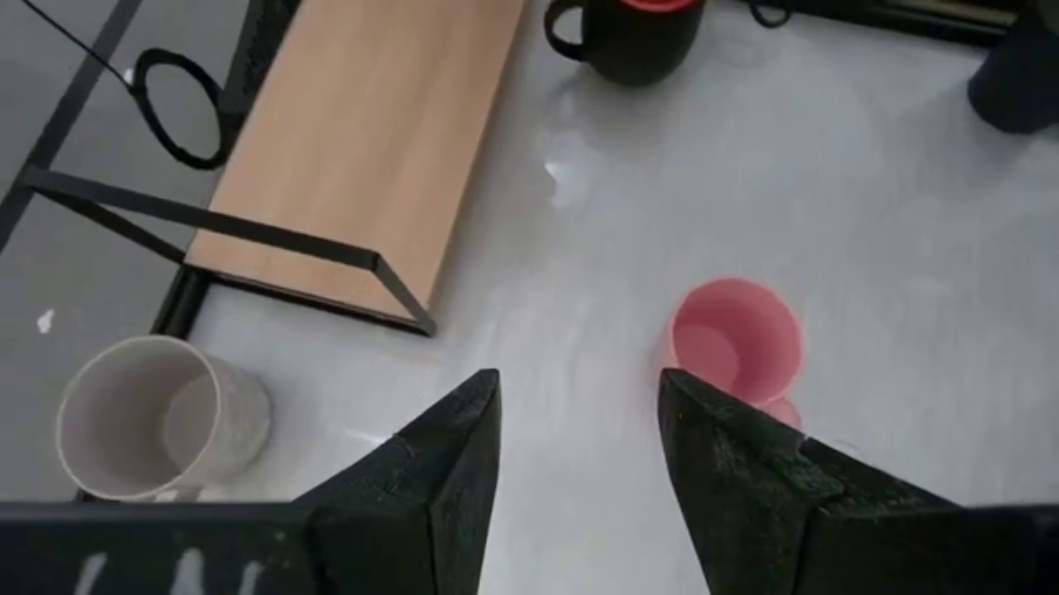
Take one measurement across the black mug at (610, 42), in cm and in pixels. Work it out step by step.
Physical size ~ 12.2 cm
Edges: (550, 42), (692, 42)
Size in pixels = 692 - 550 = 142 px
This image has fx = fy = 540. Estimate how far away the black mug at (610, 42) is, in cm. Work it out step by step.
Distance = focal length * physical size / size in pixels = 540 * 12.2 / 142 = 46.4 cm
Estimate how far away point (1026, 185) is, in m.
0.488
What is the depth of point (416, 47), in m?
0.467
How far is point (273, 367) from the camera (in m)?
0.437
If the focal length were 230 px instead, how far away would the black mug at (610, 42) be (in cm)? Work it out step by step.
Distance = focal length * physical size / size in pixels = 230 * 12.2 / 142 = 19.8 cm
